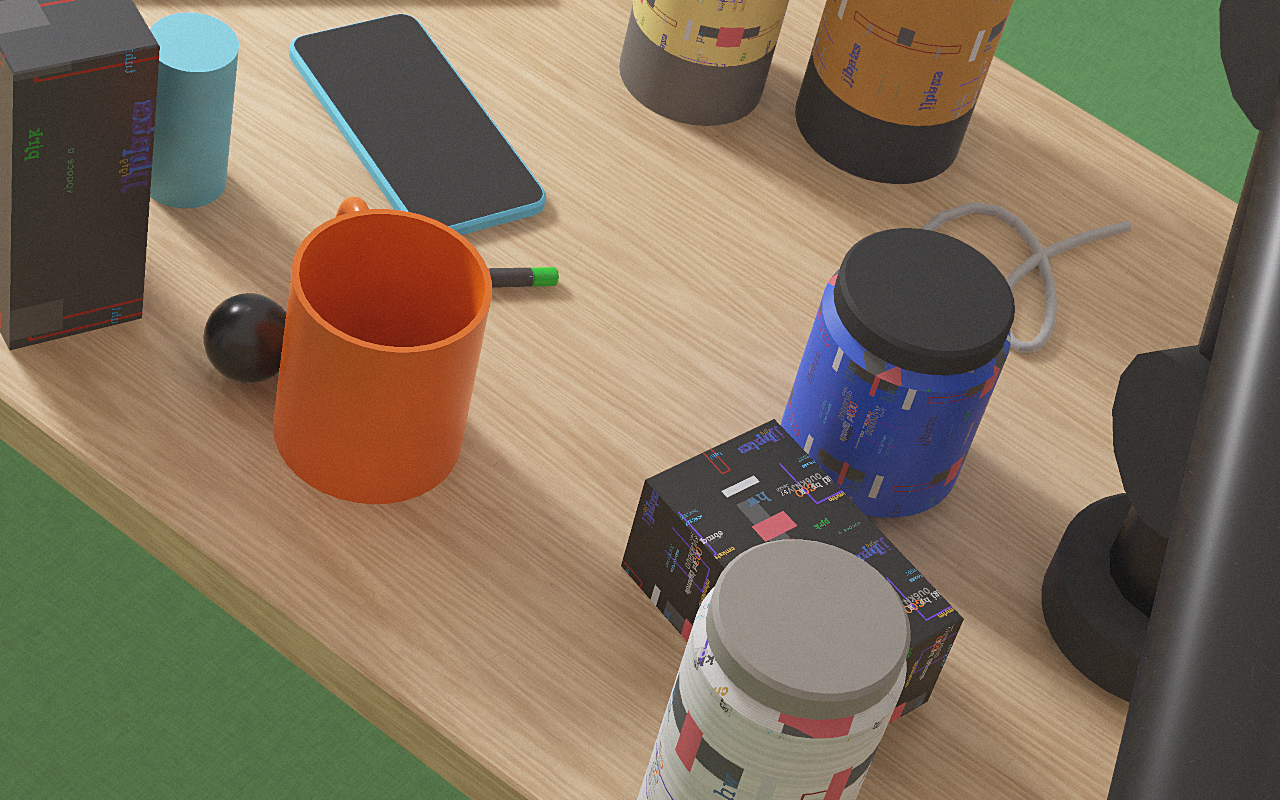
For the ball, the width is 3.5 centimetres.
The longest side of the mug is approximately 12.7 centimetres.
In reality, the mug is 8.1 centimetres wide.
